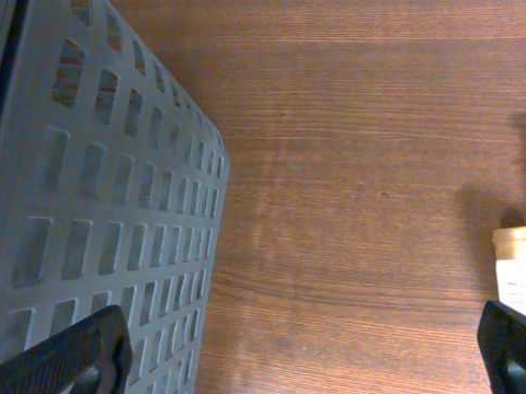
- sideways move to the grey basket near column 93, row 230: 102 mm to the left
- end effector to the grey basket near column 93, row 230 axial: 76 mm
